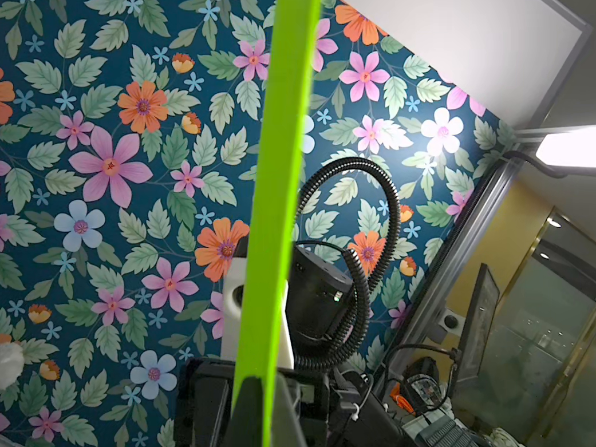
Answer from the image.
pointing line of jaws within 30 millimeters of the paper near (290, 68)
no

